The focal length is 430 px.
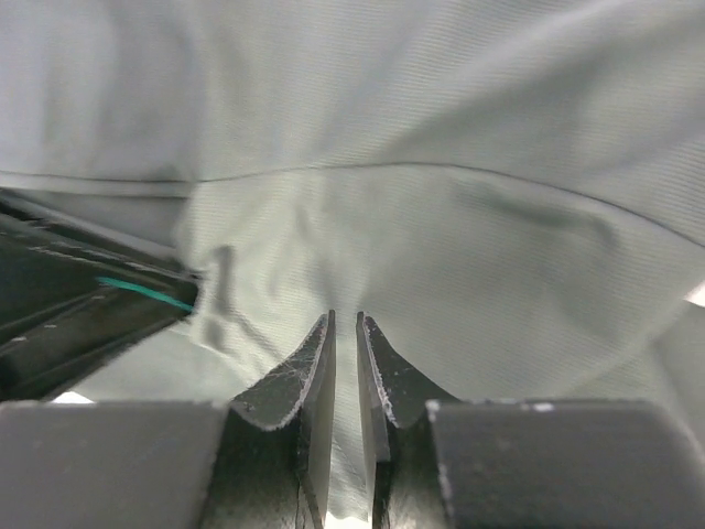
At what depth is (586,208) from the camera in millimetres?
137

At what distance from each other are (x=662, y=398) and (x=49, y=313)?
20.3cm

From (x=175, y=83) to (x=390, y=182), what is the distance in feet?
0.33

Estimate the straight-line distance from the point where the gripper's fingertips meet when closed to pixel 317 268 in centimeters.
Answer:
3.4

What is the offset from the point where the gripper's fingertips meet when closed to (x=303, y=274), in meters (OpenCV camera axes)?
(-0.017, -0.017, 0.028)

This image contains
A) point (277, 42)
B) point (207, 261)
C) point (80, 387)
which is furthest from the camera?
point (80, 387)

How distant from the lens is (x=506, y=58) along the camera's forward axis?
138mm

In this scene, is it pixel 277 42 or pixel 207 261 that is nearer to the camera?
pixel 277 42

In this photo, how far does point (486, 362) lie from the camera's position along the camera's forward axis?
0.16 m

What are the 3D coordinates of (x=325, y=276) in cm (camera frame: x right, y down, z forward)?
(-1.0, 0.4, 17.3)

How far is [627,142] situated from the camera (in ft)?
0.43

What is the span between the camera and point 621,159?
13.1cm

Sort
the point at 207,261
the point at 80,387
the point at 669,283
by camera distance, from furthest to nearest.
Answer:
the point at 80,387 > the point at 207,261 > the point at 669,283

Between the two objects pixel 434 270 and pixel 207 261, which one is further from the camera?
pixel 207 261

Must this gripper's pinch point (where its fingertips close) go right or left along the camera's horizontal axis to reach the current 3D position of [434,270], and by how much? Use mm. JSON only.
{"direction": "right", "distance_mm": 33}

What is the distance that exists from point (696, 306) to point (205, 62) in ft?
0.64

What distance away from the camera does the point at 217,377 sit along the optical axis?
20.3 centimetres

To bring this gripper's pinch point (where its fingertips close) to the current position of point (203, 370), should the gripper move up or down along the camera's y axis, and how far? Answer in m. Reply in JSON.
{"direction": "down", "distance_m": 0.030}

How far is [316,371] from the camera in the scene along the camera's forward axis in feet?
0.34

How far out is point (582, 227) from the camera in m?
0.14

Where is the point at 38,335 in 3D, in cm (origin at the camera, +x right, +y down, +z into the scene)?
(-10.2, 2.3, 14.0)

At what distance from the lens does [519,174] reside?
142 millimetres

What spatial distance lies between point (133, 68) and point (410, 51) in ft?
0.40

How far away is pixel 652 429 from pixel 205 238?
18.0 cm

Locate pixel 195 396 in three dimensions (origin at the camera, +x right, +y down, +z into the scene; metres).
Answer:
(-0.076, 0.064, 0.210)

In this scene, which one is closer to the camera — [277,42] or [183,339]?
[277,42]

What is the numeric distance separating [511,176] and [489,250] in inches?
1.02
